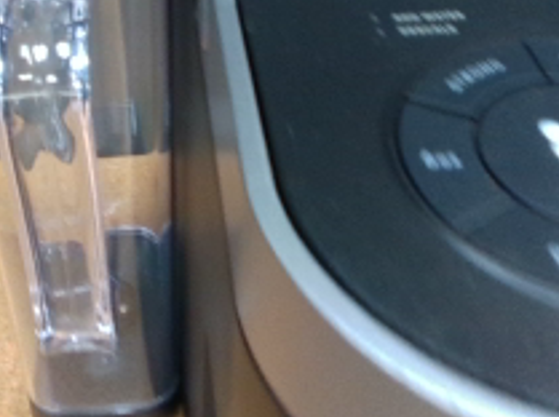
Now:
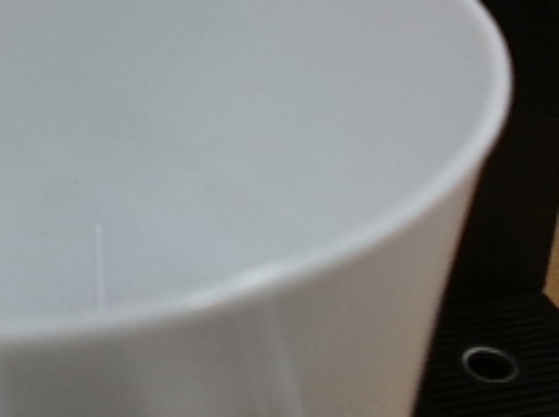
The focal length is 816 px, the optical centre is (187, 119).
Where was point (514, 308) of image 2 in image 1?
out of view
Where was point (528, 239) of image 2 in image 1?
out of view
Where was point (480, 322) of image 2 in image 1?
out of view
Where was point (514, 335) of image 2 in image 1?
out of view
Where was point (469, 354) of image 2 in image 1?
out of view
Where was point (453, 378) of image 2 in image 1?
out of view
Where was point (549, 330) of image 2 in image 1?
out of view
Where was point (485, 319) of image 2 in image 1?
out of view
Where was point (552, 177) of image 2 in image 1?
out of view
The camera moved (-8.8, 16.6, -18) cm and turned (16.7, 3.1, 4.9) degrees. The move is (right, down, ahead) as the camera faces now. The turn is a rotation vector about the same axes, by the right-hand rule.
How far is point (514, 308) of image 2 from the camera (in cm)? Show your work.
In image 1: out of view, so can't triangulate
Estimated depth ~ 46.6 cm
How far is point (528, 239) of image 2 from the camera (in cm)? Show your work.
In image 1: out of view, so can't triangulate
Estimated depth ~ 46.1 cm
